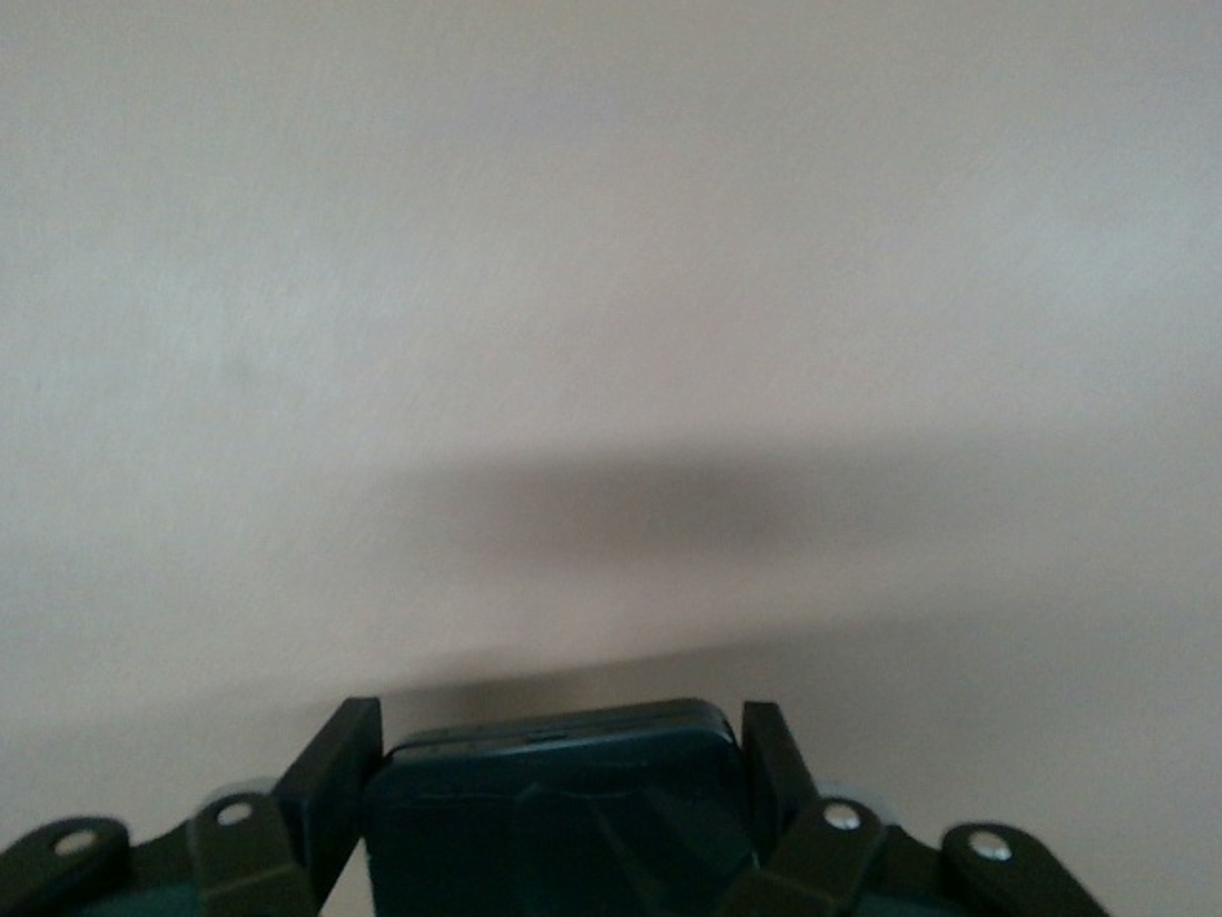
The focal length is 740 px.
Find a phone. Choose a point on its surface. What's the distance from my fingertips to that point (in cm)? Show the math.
Where the fingertips would meet: at (567, 730), depth ≈ 16.4 cm
Phone: at (600, 812), depth ≈ 13.6 cm
Ahead = object depth − fingertip depth = 13.6 − 16.4 = -2.8 cm
Right of the fingertips ≈ 0.8 cm
Down from the fingertips ≈ 0.5 cm
Distance = √(ahead² + right² + down²) = √((-2.8)² + 0.8² + 0.5²) = 3.0 cm
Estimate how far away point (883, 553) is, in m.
0.206
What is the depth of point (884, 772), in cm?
21.1
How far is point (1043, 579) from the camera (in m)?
0.212
